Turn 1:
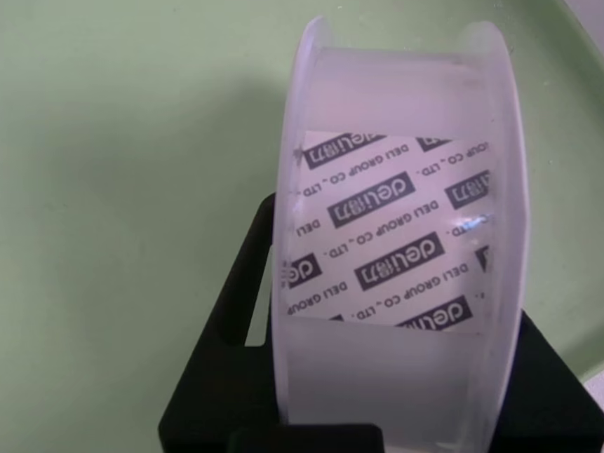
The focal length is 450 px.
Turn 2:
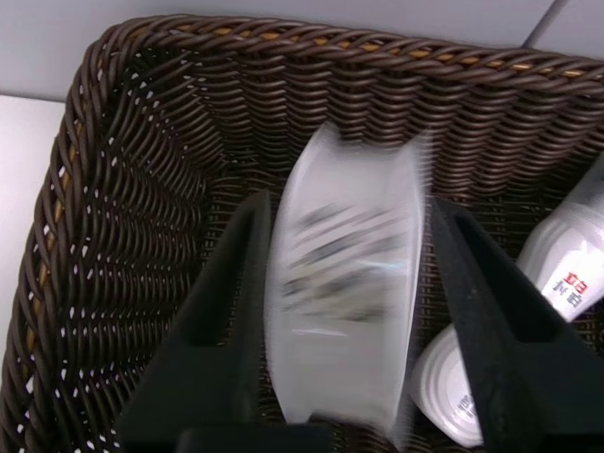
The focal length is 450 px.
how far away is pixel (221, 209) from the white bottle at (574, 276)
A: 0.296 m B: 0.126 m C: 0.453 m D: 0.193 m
D: 0.193 m
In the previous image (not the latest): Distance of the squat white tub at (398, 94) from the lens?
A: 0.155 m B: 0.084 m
B: 0.084 m
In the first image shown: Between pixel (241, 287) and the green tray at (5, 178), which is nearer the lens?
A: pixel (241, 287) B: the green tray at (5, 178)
A: pixel (241, 287)
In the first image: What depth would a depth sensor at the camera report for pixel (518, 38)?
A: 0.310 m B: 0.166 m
B: 0.166 m
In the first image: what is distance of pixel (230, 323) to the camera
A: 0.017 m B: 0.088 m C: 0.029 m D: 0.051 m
B: 0.088 m
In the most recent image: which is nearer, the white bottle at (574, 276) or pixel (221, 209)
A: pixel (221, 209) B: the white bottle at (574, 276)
B: the white bottle at (574, 276)
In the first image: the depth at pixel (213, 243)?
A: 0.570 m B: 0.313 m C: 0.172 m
C: 0.172 m
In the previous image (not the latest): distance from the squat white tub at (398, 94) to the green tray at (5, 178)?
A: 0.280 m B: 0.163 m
B: 0.163 m
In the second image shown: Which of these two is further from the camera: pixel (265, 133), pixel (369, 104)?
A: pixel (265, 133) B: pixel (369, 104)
A: pixel (265, 133)
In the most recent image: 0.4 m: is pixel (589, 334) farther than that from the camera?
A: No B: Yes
A: No
